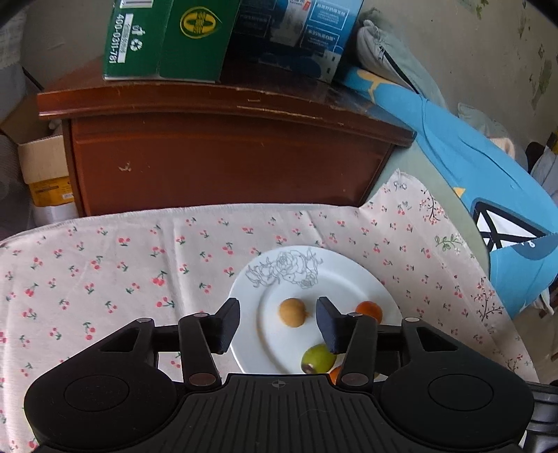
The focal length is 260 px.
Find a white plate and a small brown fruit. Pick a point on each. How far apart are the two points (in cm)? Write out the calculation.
White plate: at (334, 278), depth ≈ 30.6 cm
Small brown fruit: at (293, 312), depth ≈ 24.2 cm
Difference across the image ≈ 5.8 cm
Depth difference = 30.6 - 24.2 = 6.4 cm
Straight-line distance = √(difference across the image² + depth difference²) = √(5.8² + 6.4²) = 8.6 cm
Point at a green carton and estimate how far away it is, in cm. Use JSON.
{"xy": [167, 38], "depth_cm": 15.4}
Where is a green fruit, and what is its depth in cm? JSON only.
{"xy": [318, 359], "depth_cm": 20.4}
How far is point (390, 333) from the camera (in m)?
0.088
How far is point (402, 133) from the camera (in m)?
0.332
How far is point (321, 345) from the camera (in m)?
0.216
